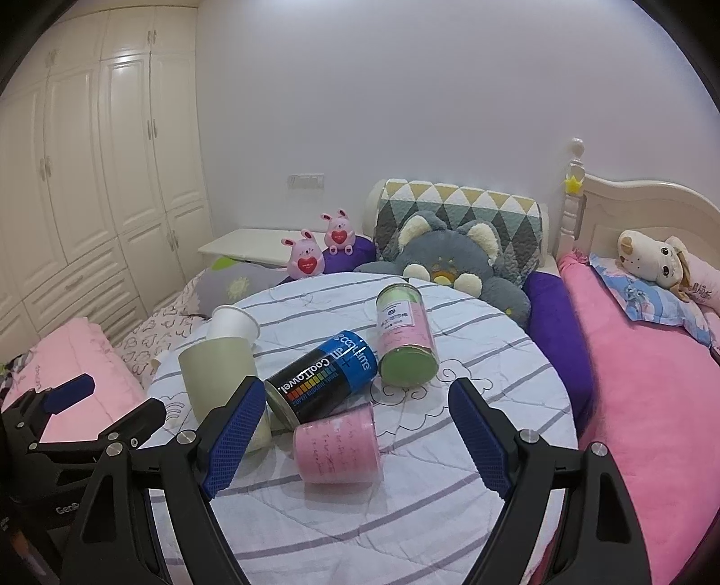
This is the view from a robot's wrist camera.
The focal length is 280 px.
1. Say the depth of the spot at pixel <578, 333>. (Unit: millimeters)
550mm
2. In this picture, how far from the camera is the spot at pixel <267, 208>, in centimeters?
155.7cm
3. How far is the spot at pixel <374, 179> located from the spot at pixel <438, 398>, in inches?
44.8in
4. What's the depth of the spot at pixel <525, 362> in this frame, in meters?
0.310m
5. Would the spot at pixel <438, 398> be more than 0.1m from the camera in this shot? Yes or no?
yes
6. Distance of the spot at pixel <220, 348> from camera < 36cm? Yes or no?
yes
